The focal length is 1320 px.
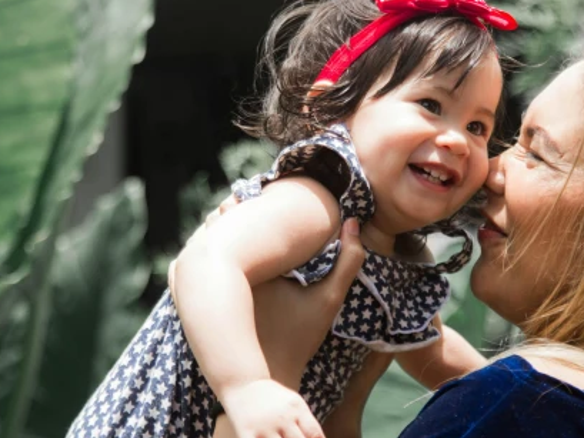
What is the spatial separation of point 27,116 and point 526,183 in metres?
0.96

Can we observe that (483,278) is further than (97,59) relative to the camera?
No

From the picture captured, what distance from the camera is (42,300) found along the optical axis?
73.5 inches

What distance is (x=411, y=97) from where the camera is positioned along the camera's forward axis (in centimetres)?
126

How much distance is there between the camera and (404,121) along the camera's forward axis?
1.23 meters

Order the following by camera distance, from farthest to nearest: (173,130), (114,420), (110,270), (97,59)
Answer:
(173,130) → (110,270) → (97,59) → (114,420)

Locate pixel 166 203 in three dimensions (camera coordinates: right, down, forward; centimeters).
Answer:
(-58, -7, 613)

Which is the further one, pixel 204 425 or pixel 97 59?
pixel 97 59

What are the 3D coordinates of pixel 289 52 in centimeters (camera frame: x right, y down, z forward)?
(0, -18, 142)

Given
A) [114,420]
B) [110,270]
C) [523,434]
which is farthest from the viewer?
[110,270]

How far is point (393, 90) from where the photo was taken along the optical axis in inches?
50.0

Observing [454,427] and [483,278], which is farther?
[483,278]

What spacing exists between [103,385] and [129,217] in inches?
44.2

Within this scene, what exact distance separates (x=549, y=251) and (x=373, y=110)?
22 centimetres

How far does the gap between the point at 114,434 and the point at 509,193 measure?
1.40 feet

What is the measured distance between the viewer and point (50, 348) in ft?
7.77

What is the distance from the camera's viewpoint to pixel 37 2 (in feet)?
6.23

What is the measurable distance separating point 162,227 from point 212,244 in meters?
5.10

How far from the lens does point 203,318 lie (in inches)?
42.3

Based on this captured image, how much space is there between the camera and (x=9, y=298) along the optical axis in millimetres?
1854

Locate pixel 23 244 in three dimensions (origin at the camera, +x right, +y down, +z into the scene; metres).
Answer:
(-0.40, 0.04, 2.00)

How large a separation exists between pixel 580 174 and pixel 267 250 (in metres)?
0.29

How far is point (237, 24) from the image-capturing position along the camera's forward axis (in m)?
6.33
